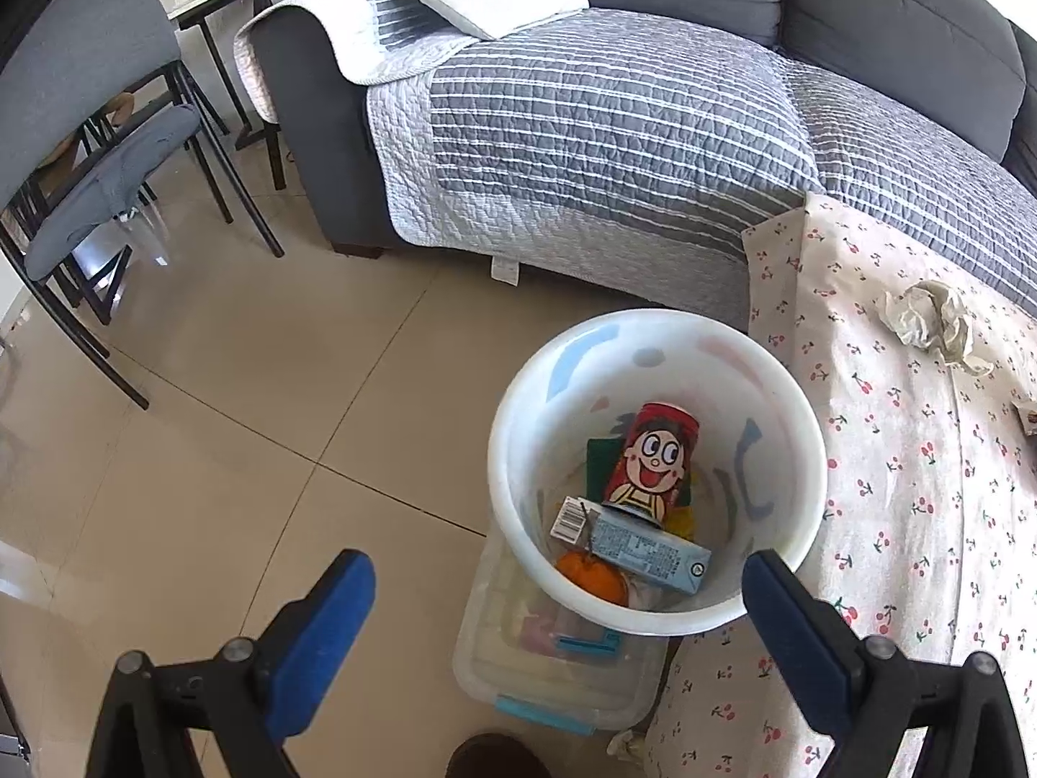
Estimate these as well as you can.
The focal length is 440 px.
**Would the NumPy slice img[:, :img.shape[1] // 2] include the part of the round white plastic bin near (757, 459)?**
no

**Which side edge of the image is the round white plastic bin near (757, 459) not close to, right or left?**
left

